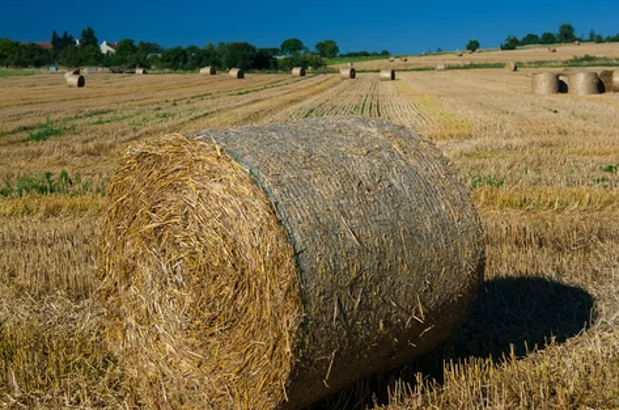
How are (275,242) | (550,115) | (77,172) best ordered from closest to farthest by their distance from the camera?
(275,242) → (77,172) → (550,115)

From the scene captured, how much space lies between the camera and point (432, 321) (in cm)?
496

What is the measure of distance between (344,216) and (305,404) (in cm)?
101

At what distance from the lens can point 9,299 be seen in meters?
6.46

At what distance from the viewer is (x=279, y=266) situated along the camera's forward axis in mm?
4154

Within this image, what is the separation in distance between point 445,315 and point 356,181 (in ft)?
3.45

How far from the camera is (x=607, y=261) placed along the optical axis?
717 cm

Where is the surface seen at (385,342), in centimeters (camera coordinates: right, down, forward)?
(42, 76, 466)

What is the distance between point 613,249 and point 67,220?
18.4ft

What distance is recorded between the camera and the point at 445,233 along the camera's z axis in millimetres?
4958

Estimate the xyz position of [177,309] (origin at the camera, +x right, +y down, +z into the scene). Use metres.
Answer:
(-0.74, 0.58, 4.71)

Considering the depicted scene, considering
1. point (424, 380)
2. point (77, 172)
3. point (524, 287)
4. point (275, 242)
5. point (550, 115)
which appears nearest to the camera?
point (275, 242)

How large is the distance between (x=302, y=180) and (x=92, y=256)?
11.7ft

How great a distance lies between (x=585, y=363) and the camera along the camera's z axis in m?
4.99

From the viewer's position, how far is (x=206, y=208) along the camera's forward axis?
4496mm

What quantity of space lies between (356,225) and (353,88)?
34.4 meters

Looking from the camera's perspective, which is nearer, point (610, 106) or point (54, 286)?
point (54, 286)

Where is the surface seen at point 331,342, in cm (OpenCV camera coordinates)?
(11, 70, 428)

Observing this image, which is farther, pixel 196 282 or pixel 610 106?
pixel 610 106

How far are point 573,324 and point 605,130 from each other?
11.5 m

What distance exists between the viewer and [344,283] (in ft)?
14.0

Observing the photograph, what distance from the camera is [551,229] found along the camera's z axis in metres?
8.16

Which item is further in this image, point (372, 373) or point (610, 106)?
point (610, 106)
